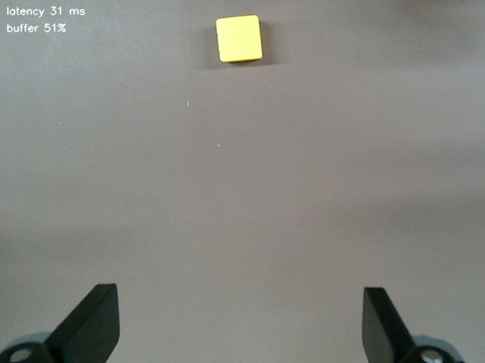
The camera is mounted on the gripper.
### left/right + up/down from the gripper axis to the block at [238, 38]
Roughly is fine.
3 centimeters left, then 15 centimeters up

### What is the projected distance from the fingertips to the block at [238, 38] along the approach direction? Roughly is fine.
35 centimeters

